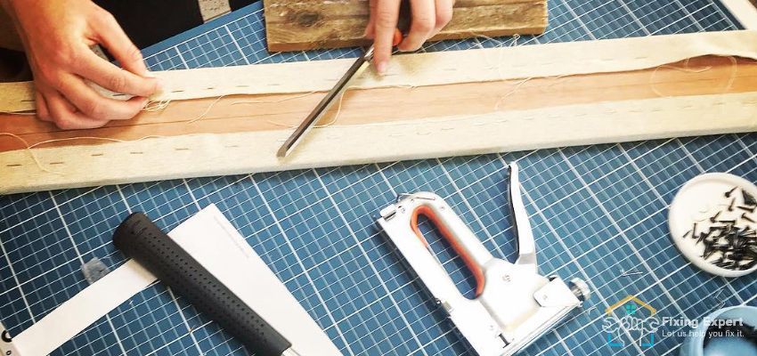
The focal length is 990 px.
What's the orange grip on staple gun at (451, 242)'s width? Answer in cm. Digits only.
2
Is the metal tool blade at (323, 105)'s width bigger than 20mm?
No
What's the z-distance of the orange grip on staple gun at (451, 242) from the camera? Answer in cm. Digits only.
83
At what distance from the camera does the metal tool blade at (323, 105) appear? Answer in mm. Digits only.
853
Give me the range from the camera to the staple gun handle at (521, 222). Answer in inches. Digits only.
33
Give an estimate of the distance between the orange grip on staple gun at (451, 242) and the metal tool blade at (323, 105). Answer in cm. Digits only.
16
